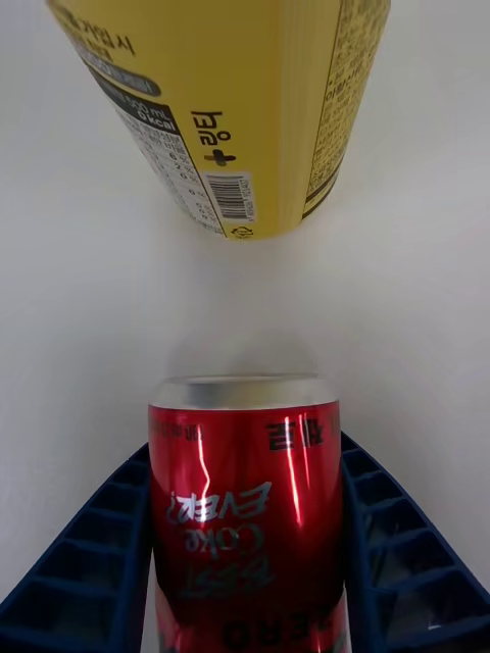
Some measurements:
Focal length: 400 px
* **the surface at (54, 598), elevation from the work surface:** 6.1 centimeters.
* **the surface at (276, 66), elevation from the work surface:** 8.6 centimeters.
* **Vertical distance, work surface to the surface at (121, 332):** 0.0 centimeters.
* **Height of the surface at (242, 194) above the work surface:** 4.5 centimeters.
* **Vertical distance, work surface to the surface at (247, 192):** 4.6 centimeters.
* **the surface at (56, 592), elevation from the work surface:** 6.1 centimeters.
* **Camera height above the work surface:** 14.2 centimeters.
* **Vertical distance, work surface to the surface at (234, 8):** 9.8 centimeters.
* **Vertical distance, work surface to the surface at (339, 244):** 0.0 centimeters.
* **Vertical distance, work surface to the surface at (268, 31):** 9.3 centimeters.
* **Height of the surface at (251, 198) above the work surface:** 4.2 centimeters.
